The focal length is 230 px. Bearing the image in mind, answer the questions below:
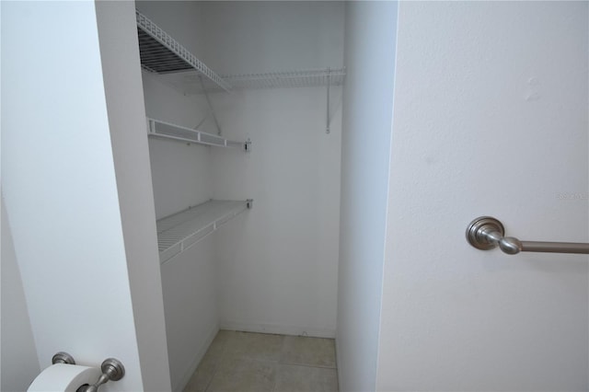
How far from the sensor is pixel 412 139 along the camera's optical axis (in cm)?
47

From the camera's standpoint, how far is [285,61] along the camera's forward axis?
5.23ft

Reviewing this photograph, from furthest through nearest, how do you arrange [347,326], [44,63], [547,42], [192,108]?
[192,108], [347,326], [44,63], [547,42]

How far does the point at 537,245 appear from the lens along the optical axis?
44 centimetres

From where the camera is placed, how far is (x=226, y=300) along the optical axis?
76.1 inches

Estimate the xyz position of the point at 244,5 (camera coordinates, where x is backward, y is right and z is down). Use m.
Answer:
(-1.57, -0.35, -1.32)

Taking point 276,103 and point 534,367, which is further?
point 276,103

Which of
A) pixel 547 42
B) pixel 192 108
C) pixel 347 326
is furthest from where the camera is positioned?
pixel 192 108

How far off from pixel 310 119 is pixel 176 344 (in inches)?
66.9

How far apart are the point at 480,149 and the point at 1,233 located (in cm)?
113

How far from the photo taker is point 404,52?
17.9 inches

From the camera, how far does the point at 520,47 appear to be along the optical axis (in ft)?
1.41

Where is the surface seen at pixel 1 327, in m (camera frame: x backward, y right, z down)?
(-0.56, -0.72, 0.32)

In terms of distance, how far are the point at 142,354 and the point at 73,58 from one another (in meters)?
0.74

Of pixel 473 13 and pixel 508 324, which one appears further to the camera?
pixel 508 324

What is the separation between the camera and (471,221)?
0.49 meters

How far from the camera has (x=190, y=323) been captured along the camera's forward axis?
4.99ft

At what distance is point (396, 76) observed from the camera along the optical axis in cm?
46

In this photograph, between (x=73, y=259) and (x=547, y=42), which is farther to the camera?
(x=73, y=259)

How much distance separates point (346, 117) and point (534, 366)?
1.27 m

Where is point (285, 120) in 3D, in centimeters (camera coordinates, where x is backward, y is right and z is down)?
(-164, -6, -55)

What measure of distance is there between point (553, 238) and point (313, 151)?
132 cm

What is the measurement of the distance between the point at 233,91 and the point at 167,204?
0.93 metres
